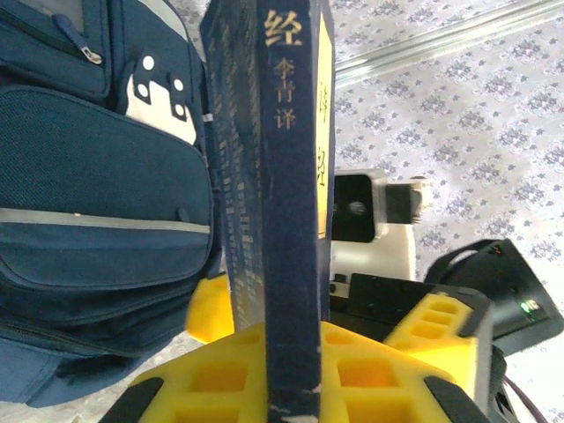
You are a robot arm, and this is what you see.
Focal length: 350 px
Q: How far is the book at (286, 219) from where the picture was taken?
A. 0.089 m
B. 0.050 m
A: B
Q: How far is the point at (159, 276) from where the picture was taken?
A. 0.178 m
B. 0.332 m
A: B
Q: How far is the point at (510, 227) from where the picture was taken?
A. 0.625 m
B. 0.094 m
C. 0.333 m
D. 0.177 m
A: A
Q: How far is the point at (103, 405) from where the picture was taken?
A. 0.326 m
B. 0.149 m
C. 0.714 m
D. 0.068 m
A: A
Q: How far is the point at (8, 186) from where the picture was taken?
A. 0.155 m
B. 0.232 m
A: B
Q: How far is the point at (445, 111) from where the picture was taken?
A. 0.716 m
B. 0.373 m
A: A
